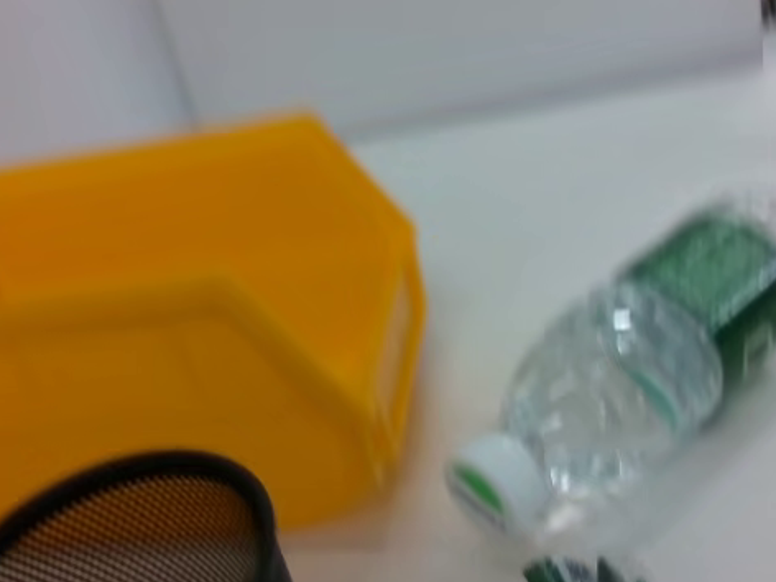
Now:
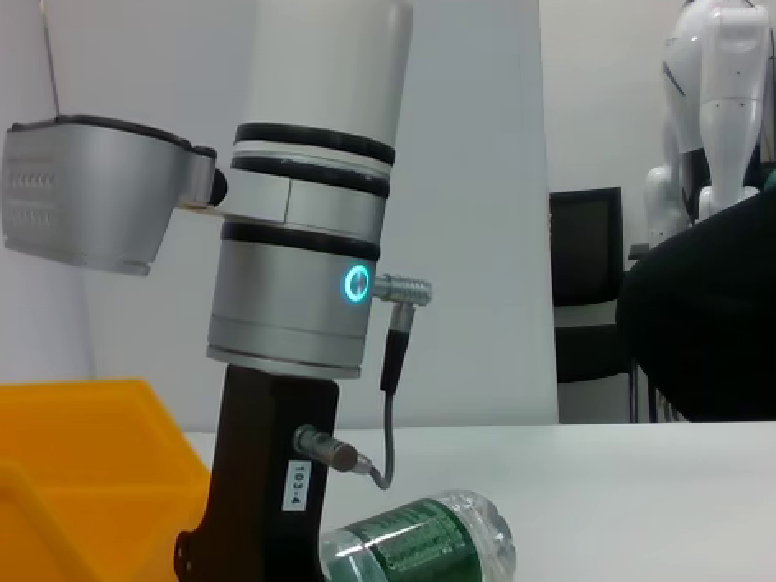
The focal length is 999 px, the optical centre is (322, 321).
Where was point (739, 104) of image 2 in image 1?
out of view
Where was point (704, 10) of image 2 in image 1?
out of view
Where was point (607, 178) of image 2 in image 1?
out of view
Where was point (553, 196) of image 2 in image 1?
out of view
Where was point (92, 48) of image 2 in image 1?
out of view
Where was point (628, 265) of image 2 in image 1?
out of view
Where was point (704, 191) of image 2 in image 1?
out of view
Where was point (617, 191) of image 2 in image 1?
out of view
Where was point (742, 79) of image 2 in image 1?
out of view
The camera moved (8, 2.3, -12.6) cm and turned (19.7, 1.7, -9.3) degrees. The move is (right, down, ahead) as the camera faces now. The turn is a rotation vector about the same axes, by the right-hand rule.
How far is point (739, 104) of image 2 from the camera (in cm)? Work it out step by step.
Same point in image 1: out of view, so can't triangulate
Depth by eye ≈ 172.2 cm
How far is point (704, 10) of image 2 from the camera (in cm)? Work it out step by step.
Same point in image 1: out of view, so can't triangulate
Depth by eye ≈ 181.0 cm
